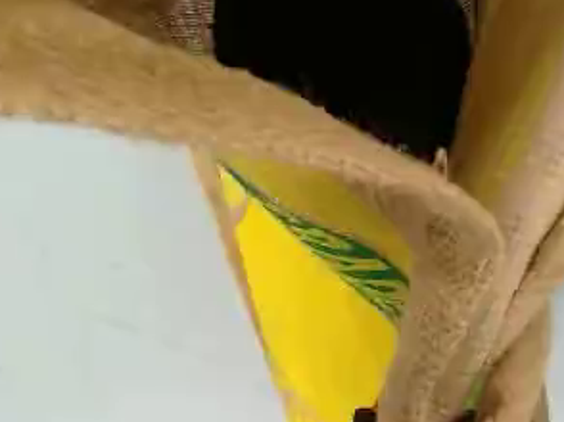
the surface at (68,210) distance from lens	19 inches
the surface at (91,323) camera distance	19 inches
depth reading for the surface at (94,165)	18 inches
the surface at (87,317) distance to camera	19 inches
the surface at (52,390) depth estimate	20 inches
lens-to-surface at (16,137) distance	19 inches
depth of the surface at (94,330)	19 inches
